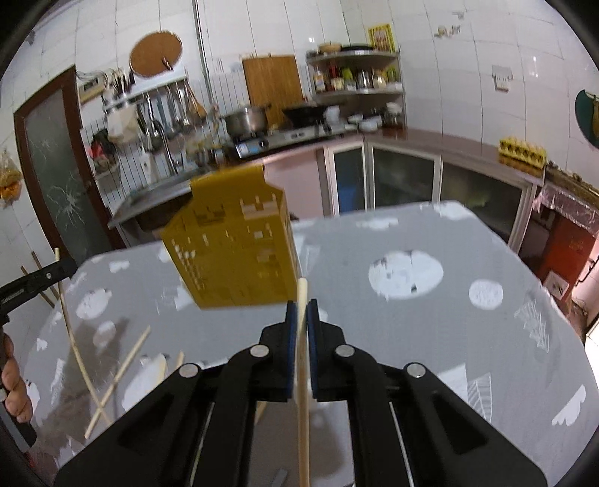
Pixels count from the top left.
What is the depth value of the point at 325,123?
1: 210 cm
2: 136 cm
2: 136 cm

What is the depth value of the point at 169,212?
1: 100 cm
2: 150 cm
1: 100 cm

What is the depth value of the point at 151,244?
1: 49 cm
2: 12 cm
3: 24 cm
1: 49 cm

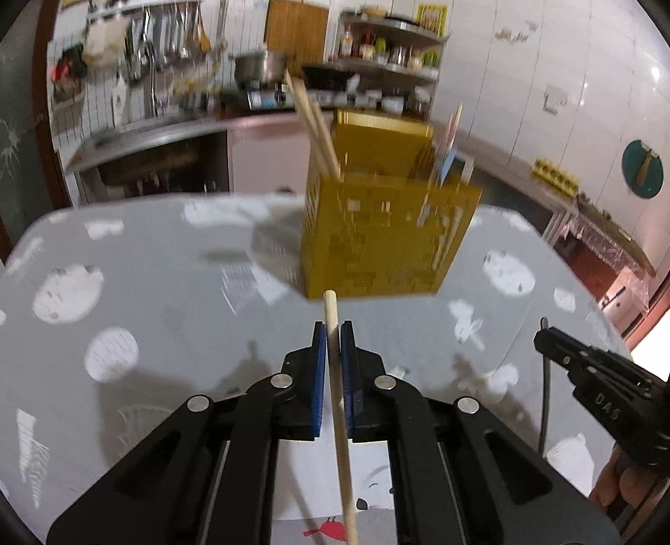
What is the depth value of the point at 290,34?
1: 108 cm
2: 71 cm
1: 108 cm

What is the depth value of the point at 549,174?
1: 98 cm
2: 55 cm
1: 98 cm

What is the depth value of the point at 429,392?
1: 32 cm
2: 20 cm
2: 20 cm

